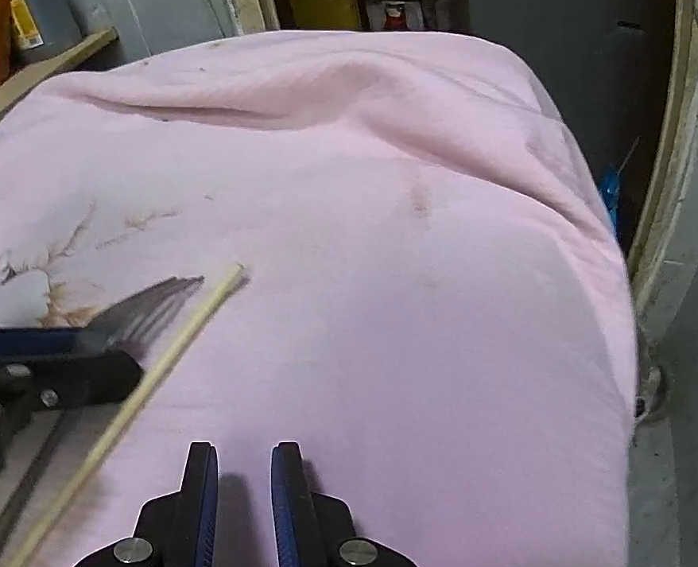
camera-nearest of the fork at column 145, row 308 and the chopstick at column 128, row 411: The chopstick
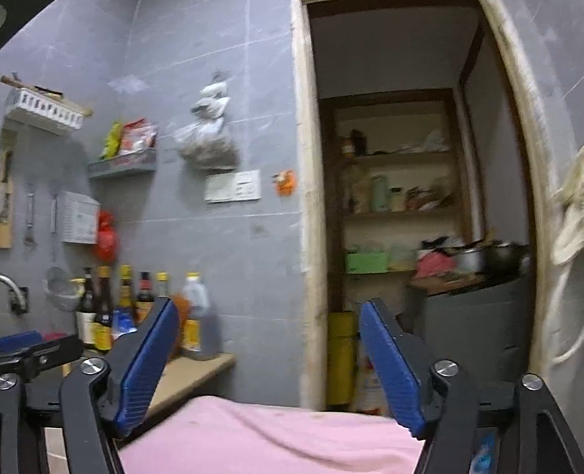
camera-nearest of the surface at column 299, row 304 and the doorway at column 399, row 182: The surface at column 299, row 304
